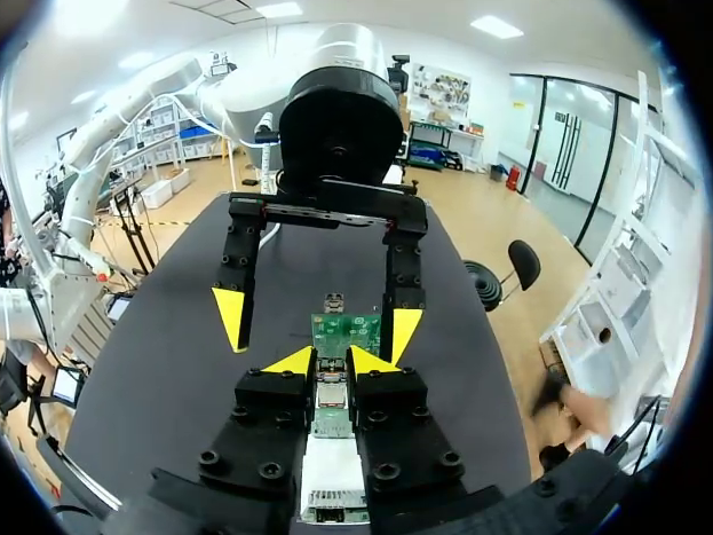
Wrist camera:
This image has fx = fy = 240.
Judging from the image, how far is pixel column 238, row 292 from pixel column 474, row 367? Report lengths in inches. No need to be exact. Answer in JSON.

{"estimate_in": 13}

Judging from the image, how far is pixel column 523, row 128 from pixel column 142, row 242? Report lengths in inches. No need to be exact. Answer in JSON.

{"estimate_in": 211}

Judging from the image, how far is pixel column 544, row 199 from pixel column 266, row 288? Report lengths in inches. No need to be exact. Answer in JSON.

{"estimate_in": 173}

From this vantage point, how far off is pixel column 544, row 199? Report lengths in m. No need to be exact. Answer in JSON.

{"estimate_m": 3.03}

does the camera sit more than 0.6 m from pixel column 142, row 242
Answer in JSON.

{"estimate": true}

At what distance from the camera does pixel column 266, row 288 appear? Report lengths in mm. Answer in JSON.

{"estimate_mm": 400}

